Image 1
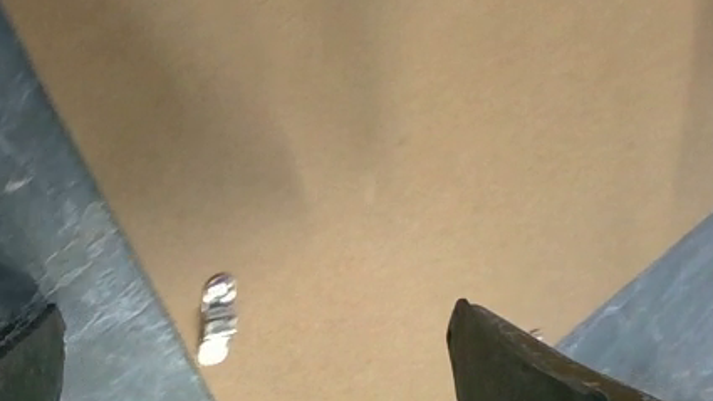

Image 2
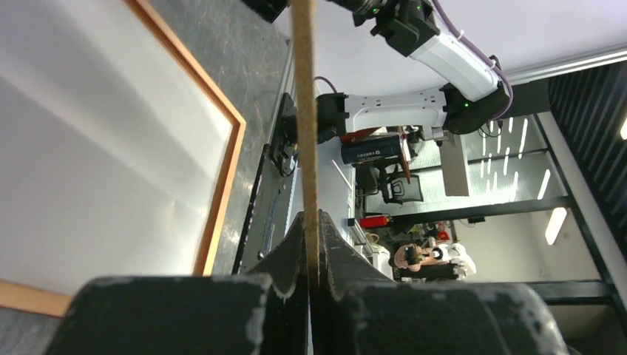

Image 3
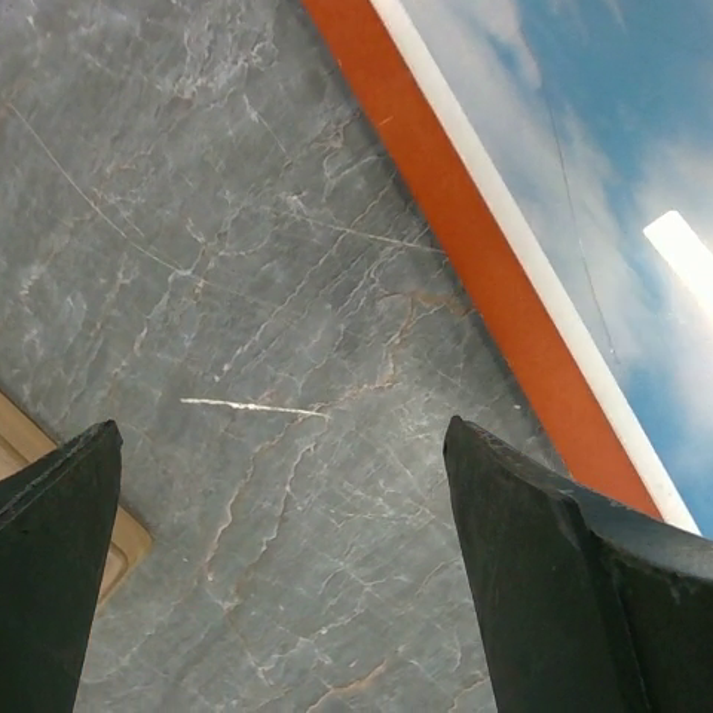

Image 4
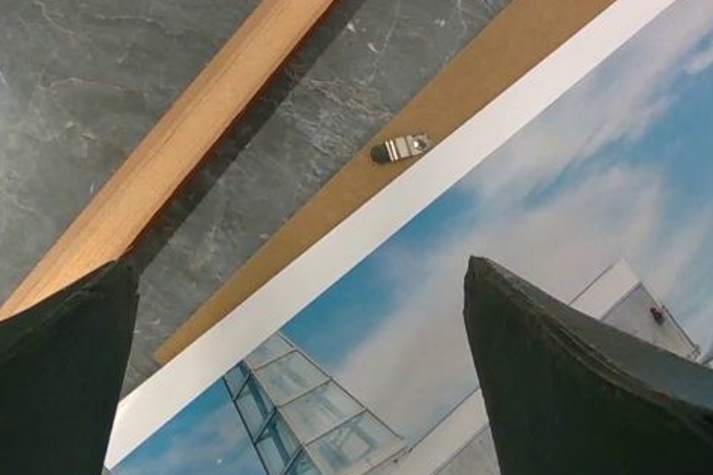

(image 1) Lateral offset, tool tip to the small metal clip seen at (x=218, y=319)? 1.0 centimeters left
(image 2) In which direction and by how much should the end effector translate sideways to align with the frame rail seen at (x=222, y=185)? 13.7 centimeters left
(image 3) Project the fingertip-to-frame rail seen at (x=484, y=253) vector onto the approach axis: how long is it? 9.4 centimeters
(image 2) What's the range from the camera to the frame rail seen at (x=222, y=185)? 46.3 centimeters
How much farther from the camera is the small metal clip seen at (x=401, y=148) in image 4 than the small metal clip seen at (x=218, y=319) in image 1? 5.4 centimeters
